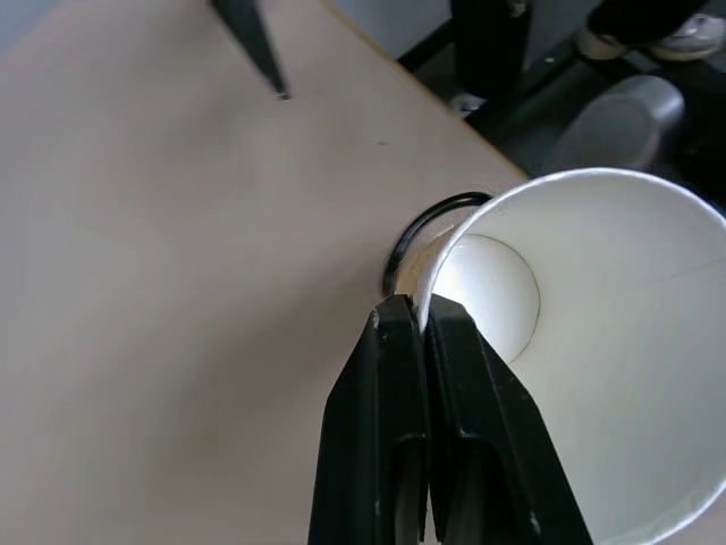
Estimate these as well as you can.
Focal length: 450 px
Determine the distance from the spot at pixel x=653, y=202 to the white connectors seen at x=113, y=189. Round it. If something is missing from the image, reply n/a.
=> n/a
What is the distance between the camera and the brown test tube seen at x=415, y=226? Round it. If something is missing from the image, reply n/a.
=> n/a
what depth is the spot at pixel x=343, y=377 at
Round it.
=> around 7 centimeters
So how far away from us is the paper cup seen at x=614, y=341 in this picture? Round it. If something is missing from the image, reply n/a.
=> around 13 centimeters
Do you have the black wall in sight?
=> nope
